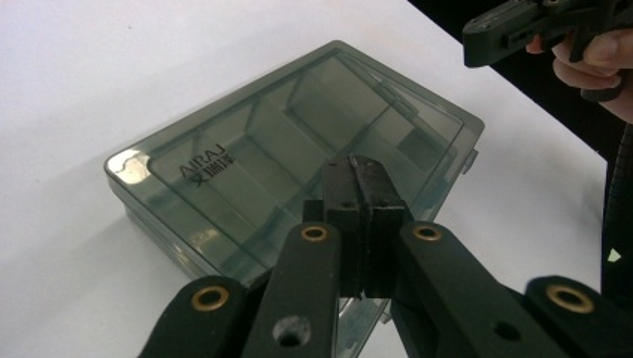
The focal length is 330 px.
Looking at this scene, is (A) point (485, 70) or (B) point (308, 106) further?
(A) point (485, 70)

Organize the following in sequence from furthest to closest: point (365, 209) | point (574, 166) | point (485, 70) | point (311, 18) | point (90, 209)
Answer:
1. point (485, 70)
2. point (574, 166)
3. point (311, 18)
4. point (90, 209)
5. point (365, 209)

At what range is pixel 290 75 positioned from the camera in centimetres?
23.1

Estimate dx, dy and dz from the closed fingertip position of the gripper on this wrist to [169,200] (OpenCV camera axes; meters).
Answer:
(-0.078, 0.008, 0.039)

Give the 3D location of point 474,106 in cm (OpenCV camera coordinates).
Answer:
(18.6, -8.6, 38.1)

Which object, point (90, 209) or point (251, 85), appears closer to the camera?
point (90, 209)

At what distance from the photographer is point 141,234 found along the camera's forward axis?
17.6 cm

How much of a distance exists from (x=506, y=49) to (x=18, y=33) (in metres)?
0.305

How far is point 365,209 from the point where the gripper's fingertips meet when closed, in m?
0.029

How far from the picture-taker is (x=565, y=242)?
315 mm

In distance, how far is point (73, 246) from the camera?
0.162 meters

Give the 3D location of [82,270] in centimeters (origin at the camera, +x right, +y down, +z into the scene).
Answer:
(-11.5, 4.5, 15.8)

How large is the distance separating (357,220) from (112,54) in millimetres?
237

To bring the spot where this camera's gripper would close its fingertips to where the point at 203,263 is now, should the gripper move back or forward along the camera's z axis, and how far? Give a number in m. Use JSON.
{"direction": "forward", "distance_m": 0.033}

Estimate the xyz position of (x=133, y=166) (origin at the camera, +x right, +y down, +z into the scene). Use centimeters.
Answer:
(-8.5, -0.6, 15.0)

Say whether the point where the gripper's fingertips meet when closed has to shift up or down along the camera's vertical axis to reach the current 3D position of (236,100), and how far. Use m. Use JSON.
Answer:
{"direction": "up", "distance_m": 0.050}

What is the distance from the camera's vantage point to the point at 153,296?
0.163m

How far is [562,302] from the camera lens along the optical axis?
56mm

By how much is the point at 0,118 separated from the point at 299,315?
0.730 ft

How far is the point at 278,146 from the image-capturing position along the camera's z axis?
20.1 cm

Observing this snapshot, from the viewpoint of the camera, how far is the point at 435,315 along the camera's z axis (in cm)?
5.6

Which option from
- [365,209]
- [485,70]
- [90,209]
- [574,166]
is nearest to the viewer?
[365,209]

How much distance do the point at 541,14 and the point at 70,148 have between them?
279 mm

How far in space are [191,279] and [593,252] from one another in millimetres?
378

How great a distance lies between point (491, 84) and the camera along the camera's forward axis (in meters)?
0.426

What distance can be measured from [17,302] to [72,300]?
0.020 m

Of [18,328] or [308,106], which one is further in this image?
[308,106]
